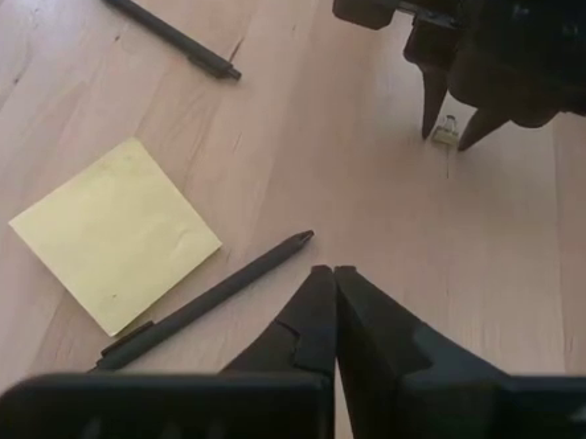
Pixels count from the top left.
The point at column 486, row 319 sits 24.8 cm from the camera.
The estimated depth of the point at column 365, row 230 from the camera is 26.7 cm.
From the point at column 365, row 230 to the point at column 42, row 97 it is 23.5 cm.
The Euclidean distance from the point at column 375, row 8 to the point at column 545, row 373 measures 21.9 cm.
